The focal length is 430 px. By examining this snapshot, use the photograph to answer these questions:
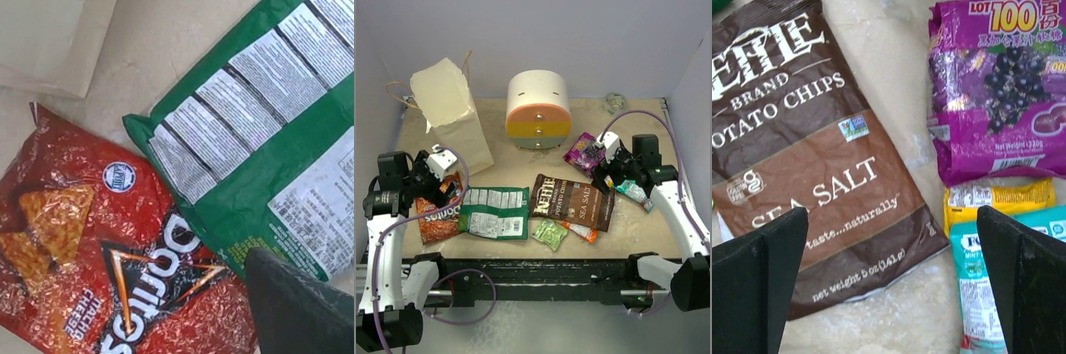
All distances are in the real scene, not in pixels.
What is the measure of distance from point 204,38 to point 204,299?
0.202 m

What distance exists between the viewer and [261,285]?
13.3cm

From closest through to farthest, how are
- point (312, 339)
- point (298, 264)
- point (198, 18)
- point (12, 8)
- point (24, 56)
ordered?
point (312, 339) → point (12, 8) → point (24, 56) → point (298, 264) → point (198, 18)

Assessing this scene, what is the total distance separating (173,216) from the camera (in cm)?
32.1

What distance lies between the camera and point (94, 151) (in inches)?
12.77

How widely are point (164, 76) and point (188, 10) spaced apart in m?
0.055

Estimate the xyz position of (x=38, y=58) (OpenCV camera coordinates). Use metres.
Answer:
(-0.086, -0.073, 0.259)

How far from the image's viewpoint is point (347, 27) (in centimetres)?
30.9

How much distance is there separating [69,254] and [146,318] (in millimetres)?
76

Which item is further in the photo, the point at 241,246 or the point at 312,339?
the point at 241,246

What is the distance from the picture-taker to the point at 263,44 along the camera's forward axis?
1.036 feet

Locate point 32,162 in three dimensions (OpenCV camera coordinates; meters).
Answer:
(-0.114, -0.011, 0.327)

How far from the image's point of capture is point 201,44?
339 mm

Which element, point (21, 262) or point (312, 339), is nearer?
point (312, 339)

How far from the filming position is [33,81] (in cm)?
27.4

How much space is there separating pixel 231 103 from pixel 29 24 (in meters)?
0.140

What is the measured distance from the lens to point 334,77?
1.036ft

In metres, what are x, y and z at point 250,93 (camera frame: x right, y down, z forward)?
(0.050, -0.057, 0.300)

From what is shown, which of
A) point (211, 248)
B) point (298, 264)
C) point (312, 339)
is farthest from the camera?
point (211, 248)

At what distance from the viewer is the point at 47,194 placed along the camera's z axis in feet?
1.048

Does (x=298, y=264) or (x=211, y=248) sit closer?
(x=298, y=264)

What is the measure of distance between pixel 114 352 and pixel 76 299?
0.163 ft

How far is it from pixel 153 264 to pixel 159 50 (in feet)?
0.552
